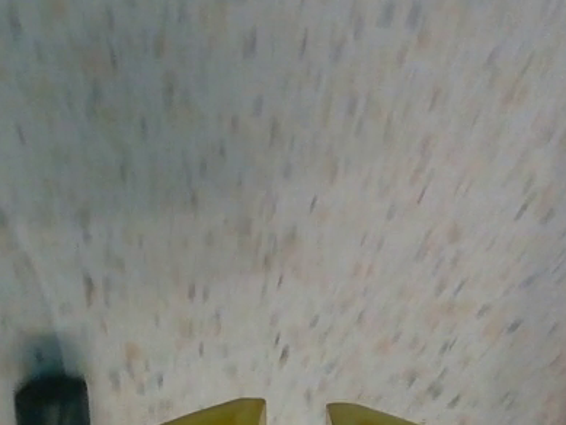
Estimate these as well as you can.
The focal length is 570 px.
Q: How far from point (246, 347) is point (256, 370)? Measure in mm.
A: 7
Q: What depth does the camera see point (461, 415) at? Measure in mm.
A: 157
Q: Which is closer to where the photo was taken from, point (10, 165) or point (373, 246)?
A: point (10, 165)
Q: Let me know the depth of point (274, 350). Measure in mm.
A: 139
